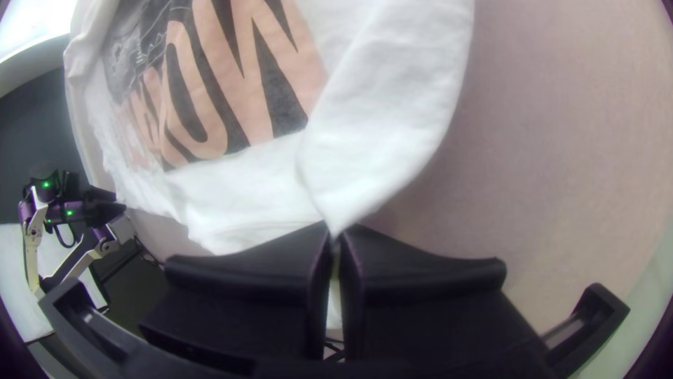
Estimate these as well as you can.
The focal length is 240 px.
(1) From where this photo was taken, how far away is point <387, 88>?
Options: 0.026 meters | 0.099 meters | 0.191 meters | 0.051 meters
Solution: 0.099 meters
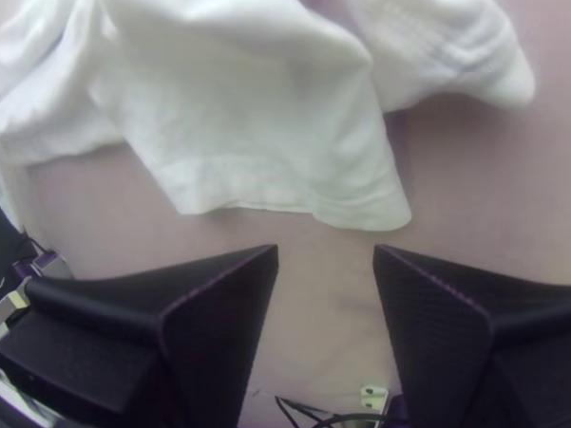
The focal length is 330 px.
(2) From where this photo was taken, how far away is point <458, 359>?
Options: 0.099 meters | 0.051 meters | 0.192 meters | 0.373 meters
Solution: 0.051 meters
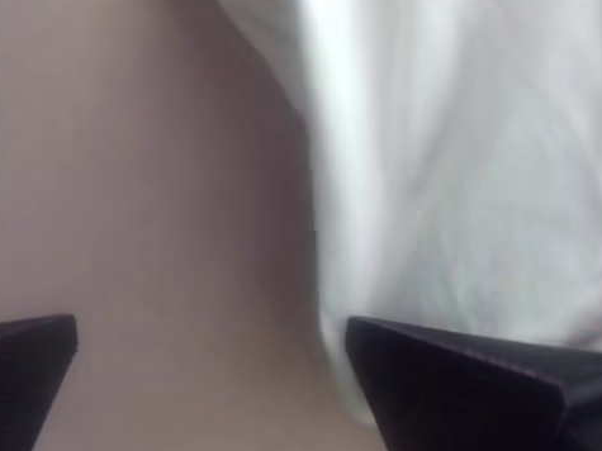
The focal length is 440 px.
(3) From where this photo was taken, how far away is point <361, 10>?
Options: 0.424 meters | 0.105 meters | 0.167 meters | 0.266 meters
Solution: 0.167 meters
